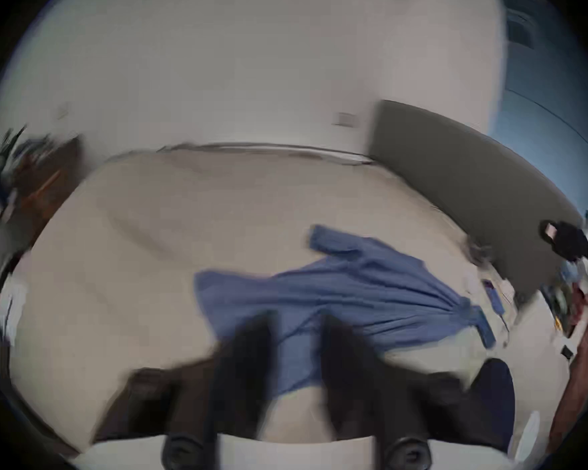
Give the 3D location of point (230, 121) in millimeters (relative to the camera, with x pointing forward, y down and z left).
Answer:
(1026, -722, 410)

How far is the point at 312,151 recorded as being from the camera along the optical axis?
1171 millimetres

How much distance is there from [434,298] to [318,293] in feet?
1.040

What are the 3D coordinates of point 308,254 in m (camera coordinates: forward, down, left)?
(0.482, 0.050, -0.037)

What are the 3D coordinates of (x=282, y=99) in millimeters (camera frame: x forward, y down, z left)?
(1010, -861, 76)

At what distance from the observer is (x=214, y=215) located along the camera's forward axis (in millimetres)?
553

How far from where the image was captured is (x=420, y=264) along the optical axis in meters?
0.486

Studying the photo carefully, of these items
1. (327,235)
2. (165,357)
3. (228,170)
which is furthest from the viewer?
(228,170)

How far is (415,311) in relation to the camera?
1.185 ft

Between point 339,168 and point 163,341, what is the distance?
107.4 centimetres

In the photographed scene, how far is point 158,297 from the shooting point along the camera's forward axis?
321mm

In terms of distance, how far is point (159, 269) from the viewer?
372 mm

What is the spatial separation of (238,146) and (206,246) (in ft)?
3.066

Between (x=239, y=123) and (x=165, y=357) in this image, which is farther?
(x=239, y=123)

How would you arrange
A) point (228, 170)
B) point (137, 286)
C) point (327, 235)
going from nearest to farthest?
point (137, 286), point (327, 235), point (228, 170)

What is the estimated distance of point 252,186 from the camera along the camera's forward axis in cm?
72.0

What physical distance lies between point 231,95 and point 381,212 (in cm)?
107.9

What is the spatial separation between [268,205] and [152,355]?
21.00 inches

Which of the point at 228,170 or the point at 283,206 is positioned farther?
the point at 228,170

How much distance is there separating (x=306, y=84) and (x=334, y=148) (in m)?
0.527

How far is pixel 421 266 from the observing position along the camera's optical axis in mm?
483

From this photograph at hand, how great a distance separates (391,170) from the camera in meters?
1.199

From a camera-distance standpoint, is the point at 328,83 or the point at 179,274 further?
the point at 328,83
